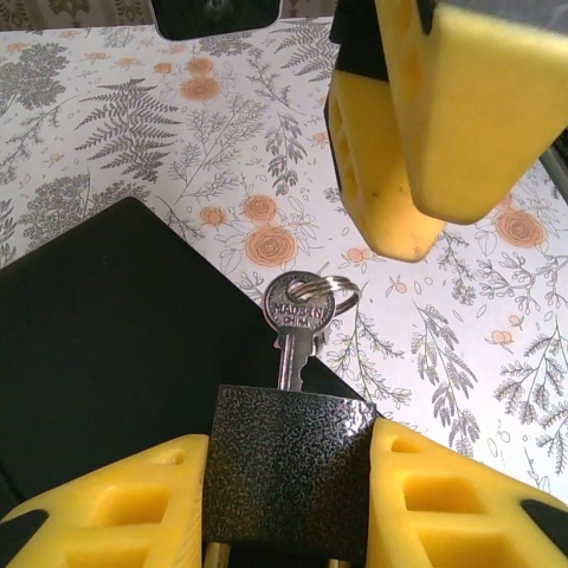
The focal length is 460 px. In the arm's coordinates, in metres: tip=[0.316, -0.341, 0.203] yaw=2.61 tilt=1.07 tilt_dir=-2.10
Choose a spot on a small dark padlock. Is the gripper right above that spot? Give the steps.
Small dark padlock: at (286, 419)
Spot straight below the gripper: (281, 453)
Error right in the image ~ 0.002 m
Error up in the image ~ 0.003 m
Image right, in the arm's axes = (cos(yaw), sin(yaw)) = (cos(2.61), sin(2.61)) = (-0.862, 0.507)
Image up, in the arm's axes = (-sin(yaw), cos(yaw)) = (-0.507, -0.862)
Move = error right * image right + error up * image up = 0.002 * (-0.862, 0.507) + 0.003 * (-0.507, -0.862) = (-0.003, -0.002) m
Target = tip + move = (0.316, -0.341) + (-0.003, -0.002) = (0.313, -0.343) m
Distance to move = sqrt((-0.003)**2 + (-0.002)**2) = 0.004 m
Lined up (within 0.02 m)? 0.004 < 0.02, so yes
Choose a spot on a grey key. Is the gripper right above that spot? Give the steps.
Grey key: at (298, 309)
Spot straight below the gripper: (281, 453)
Error right in the image ~ 0.004 m
Error up in the image ~ 0.028 m
Image right, in the arm's axes = (cos(yaw), sin(yaw)) = (cos(2.61), sin(2.61)) = (-0.862, 0.507)
Image up, in the arm's axes = (-sin(yaw), cos(yaw)) = (-0.507, -0.862)
Move = error right * image right + error up * image up = 0.004 * (-0.862, 0.507) + 0.028 * (-0.507, -0.862) = (-0.018, -0.022) m
Target = tip + move = (0.316, -0.341) + (-0.018, -0.022) = (0.298, -0.363) m
Distance to move = sqrt((-0.018)**2 + (-0.022)**2) = 0.028 m
Lined up (within 0.02 m)? 0.028 >= 0.02, so no
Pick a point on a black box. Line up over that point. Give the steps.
Black box: at (69, 343)
Spot straight below the gripper: (281, 453)
Error right in the image ~ -0.054 m
Error up in the image ~ 0.031 m
Image right, in the arm's axes = (cos(yaw), sin(yaw)) = (cos(2.61), sin(2.61)) = (-0.862, 0.507)
Image up, in the arm's axes = (-sin(yaw), cos(yaw)) = (-0.507, -0.862)
Move = error right * image right + error up * image up = -0.054 * (-0.862, 0.507) + 0.031 * (-0.507, -0.862) = (0.031, -0.054) m
Target = tip + move = (0.316, -0.341) + (0.031, -0.054) = (0.347, -0.395) m
Distance to move = sqrt(0.031**2 + (-0.054)**2) = 0.062 m
Lined up already (within 0.02 m)? 0.062 >= 0.02, so no
